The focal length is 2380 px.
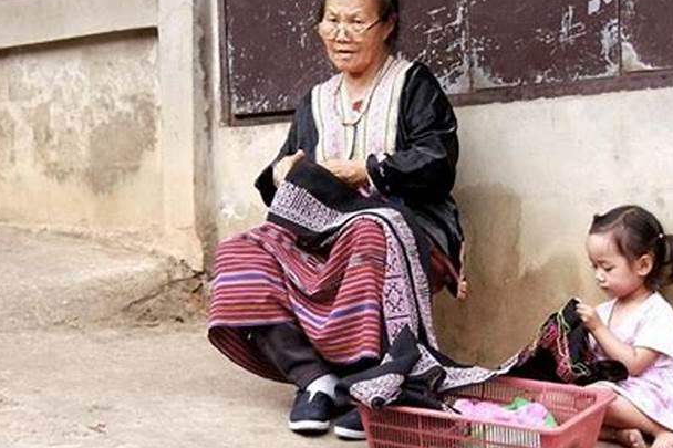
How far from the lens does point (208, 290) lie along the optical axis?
355 inches

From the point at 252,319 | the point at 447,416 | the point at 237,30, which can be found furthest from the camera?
the point at 237,30

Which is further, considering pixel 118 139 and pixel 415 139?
pixel 118 139

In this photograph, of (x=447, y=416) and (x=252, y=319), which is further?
(x=252, y=319)

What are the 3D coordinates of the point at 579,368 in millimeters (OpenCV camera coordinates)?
(619, 369, 6064)

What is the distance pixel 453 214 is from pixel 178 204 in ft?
8.07

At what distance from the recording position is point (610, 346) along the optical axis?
602 centimetres

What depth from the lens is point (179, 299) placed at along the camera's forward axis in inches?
350

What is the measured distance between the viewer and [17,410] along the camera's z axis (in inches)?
244

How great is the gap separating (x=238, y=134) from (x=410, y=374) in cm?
323

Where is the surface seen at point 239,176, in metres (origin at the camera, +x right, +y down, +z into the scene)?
(-0.36, -0.18, 8.82)

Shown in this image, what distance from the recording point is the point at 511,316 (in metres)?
7.05

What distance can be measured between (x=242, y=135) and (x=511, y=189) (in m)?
1.93

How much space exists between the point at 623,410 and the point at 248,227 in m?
3.11

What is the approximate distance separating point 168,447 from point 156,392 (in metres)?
1.17

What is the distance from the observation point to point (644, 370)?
6.10m

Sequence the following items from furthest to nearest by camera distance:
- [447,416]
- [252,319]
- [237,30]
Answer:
[237,30] > [252,319] > [447,416]

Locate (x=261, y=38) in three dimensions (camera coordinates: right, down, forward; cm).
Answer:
(-27, -67, 861)

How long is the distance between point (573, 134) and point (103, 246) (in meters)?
3.12

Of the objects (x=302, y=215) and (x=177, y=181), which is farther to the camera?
(x=177, y=181)

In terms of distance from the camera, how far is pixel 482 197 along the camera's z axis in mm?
7243

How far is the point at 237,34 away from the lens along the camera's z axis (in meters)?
8.79

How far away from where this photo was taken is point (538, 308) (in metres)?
6.90
